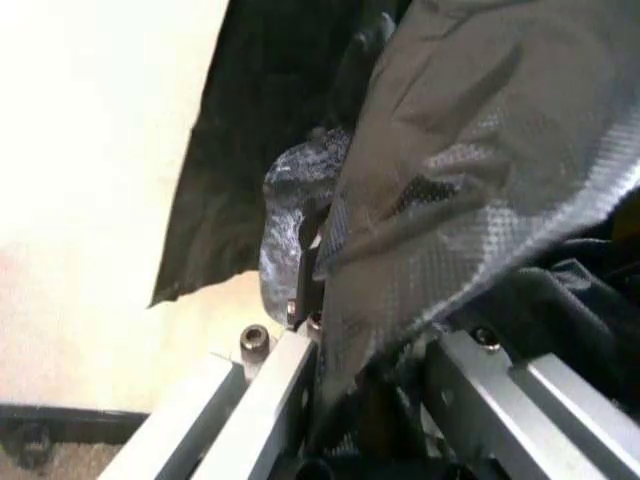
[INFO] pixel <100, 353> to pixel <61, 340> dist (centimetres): 4.0
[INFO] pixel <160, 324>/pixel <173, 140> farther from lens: pixel <160, 324>
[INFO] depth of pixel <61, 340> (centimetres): 36.0
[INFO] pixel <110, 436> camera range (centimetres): 44.4
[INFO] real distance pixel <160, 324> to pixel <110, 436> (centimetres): 17.6
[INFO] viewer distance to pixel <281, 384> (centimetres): 7.3
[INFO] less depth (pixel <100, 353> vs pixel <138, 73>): pixel <138, 73>
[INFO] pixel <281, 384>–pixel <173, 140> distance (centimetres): 25.8
